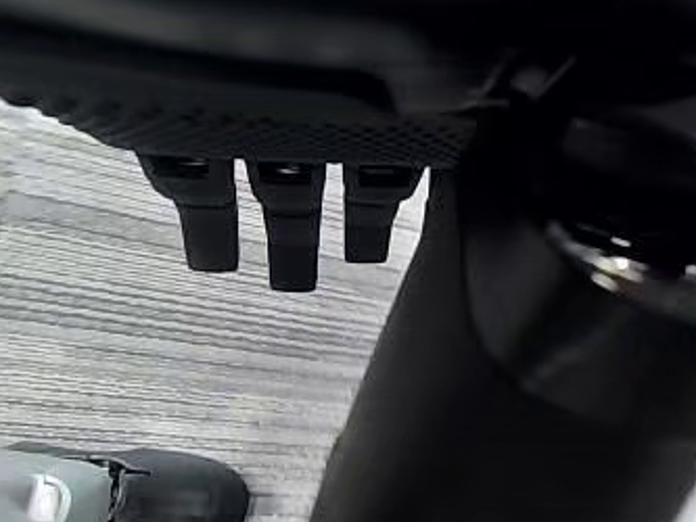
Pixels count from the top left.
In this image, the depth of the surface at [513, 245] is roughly 2.8 in.
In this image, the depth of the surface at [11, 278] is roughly 20.5 in.
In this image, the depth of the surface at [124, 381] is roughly 20.8 in.
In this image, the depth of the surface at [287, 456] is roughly 21.8 in.
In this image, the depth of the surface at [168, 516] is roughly 19.3 in.
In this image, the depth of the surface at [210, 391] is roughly 21.4 in.
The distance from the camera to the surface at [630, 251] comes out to 2.8 in.
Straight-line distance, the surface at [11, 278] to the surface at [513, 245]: 21.1 in.
